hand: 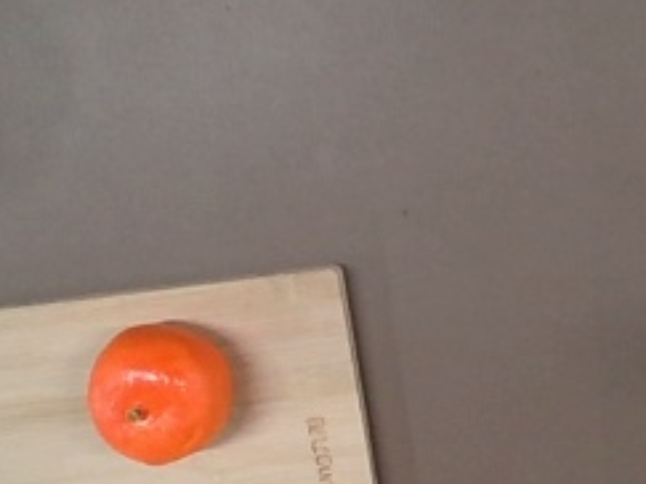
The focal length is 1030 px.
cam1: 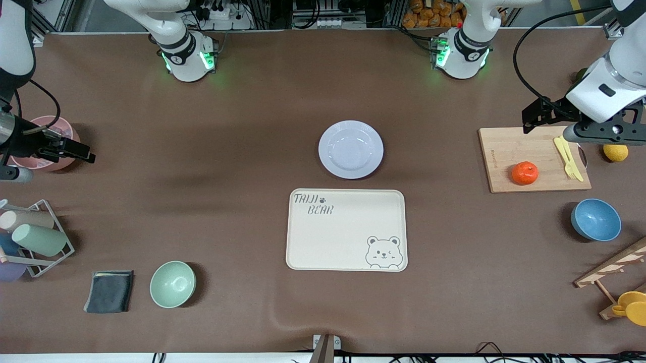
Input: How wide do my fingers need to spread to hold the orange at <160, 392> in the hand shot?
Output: About 78 millimetres across.
